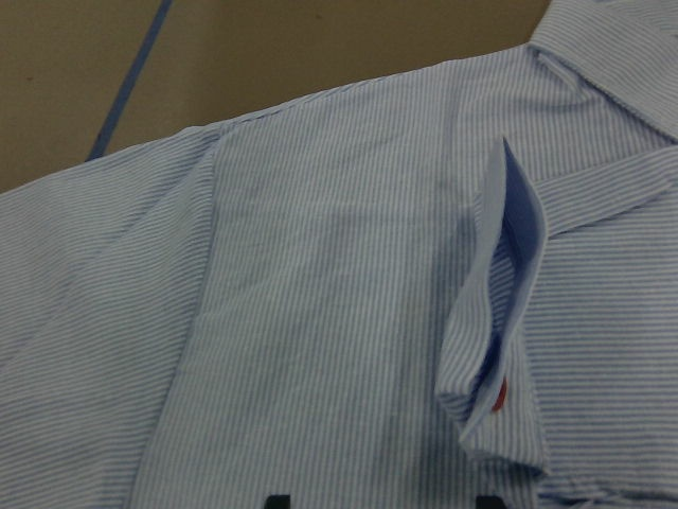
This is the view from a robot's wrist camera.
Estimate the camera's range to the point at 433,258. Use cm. That's 22 cm.
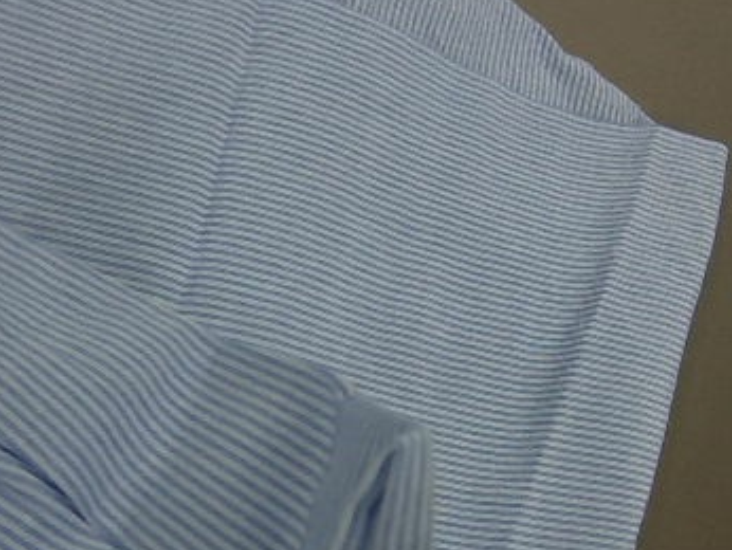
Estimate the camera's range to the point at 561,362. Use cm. That's 31 cm.
